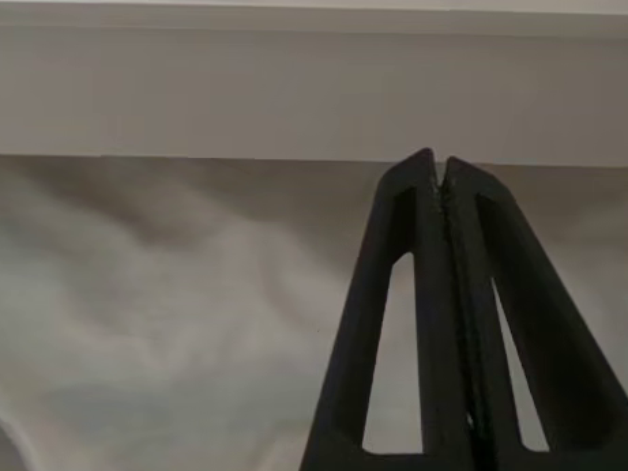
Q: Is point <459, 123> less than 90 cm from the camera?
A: Yes.
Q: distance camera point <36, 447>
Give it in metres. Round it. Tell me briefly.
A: Measured from the camera, point <36, 447> is 0.78 m away.
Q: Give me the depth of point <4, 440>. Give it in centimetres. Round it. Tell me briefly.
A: Point <4, 440> appears at a camera distance of 84 cm.
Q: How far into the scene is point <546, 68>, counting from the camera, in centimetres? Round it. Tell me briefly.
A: Point <546, 68> sits 46 cm from the camera.
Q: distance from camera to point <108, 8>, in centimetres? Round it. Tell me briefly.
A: Point <108, 8> appears at a camera distance of 46 cm.
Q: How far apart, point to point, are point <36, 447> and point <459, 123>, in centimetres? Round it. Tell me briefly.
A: Measured in 3D, the distance from point <36, 447> to point <459, 123> is 50 cm.
